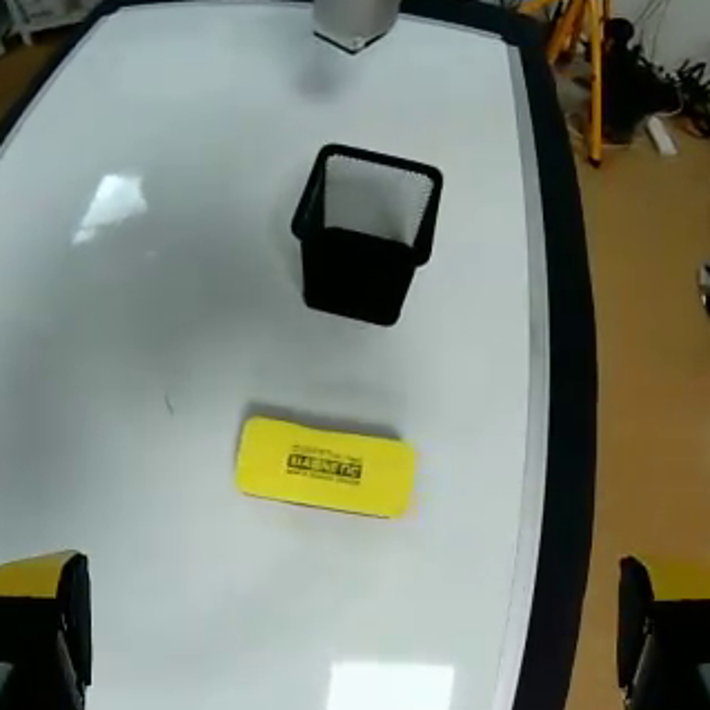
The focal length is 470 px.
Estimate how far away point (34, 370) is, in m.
0.31
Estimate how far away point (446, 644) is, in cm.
27.5
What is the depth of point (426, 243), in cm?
25.4
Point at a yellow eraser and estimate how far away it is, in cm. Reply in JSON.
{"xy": [290, 461], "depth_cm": 28.3}
